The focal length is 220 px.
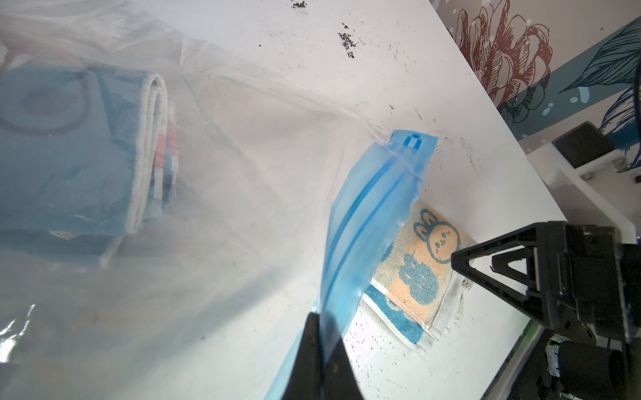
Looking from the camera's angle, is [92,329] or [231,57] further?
[231,57]

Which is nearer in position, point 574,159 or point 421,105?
point 574,159

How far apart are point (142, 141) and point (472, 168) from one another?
1.503 feet

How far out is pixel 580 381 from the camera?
0.283 m

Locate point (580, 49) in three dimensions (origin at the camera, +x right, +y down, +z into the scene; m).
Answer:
(0.451, -0.236, 0.386)

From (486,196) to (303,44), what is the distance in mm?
375

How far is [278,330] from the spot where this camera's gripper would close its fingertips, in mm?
147

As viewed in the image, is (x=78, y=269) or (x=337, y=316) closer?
(x=337, y=316)

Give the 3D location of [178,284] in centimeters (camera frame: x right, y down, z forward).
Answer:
(-12.5, 7.4, 20.0)

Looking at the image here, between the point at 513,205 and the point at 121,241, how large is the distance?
55.3 centimetres

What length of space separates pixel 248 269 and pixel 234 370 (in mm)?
80

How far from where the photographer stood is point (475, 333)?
29.3 cm

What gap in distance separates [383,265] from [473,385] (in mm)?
185

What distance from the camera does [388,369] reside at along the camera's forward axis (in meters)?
0.241

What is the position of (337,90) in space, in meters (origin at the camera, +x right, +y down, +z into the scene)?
(0.027, -0.145, 0.332)

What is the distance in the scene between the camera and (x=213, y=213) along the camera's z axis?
0.744 feet

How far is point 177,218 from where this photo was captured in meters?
0.214

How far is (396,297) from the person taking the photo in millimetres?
242

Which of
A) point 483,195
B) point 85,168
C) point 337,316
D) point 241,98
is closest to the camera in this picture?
point 337,316

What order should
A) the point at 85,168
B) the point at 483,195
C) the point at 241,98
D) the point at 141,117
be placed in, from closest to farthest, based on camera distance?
the point at 85,168 → the point at 141,117 → the point at 241,98 → the point at 483,195

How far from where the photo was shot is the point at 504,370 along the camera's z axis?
11.52 inches

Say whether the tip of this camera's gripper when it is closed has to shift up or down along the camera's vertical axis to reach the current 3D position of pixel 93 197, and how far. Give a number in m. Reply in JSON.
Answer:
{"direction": "up", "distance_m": 0.049}

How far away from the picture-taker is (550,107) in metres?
0.450

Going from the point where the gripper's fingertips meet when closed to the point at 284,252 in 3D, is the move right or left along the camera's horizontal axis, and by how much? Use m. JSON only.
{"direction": "left", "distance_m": 0.037}

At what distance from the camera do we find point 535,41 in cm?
43.0

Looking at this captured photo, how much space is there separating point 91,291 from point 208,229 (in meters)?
0.093

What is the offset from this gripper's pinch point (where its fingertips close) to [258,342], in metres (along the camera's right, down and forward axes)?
(-0.056, 0.077, 0.114)
